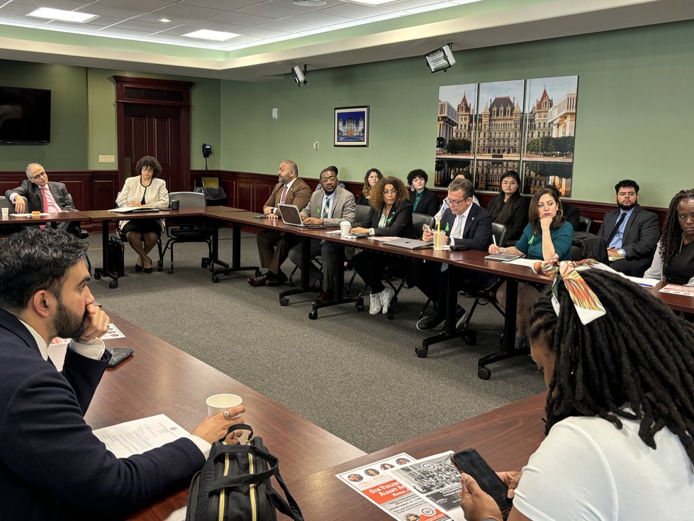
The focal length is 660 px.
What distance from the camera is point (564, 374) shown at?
115 cm

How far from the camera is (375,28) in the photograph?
7758 millimetres

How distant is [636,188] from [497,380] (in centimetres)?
282

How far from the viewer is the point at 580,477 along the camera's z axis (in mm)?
1032

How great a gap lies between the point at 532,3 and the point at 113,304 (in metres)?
4.78

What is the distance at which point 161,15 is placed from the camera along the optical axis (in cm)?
743

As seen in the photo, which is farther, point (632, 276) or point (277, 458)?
point (632, 276)

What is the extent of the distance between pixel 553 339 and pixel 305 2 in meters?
6.26

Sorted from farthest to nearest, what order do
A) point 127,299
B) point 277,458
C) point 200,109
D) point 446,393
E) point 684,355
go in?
1. point 200,109
2. point 127,299
3. point 446,393
4. point 277,458
5. point 684,355

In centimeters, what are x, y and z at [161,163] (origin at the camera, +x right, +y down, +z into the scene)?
(-309, -162, 1087)

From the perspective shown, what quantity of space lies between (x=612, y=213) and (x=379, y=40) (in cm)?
302

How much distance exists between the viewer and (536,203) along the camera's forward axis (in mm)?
4630

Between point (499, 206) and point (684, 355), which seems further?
point (499, 206)

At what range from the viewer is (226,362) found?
14.6 ft

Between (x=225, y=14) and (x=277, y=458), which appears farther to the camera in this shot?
(x=225, y=14)

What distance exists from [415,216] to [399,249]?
1551mm

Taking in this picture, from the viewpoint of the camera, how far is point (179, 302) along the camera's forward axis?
6.07 metres

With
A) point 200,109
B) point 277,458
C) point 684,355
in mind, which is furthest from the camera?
point 200,109

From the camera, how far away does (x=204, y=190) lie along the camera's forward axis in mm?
10591

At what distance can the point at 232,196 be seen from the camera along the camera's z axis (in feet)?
37.4

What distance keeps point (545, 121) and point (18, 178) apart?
731 centimetres

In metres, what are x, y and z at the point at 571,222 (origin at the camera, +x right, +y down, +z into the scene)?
(2.18, -0.37, 6.45)

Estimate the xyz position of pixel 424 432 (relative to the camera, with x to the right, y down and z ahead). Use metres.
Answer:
(0.40, 0.89, 3.42)
